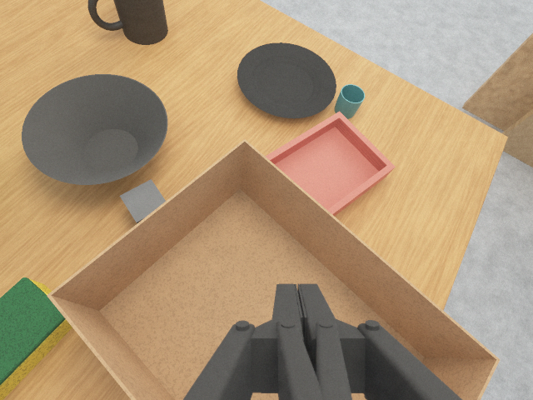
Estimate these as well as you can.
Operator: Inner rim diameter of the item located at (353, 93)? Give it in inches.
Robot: 1.2
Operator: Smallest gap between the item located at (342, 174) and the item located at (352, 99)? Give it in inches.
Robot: 0.6
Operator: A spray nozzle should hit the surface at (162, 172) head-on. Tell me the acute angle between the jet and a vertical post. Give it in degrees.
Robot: 0
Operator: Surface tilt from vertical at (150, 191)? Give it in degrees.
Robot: 90
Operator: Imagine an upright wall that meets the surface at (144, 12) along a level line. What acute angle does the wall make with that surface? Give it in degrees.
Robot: 0
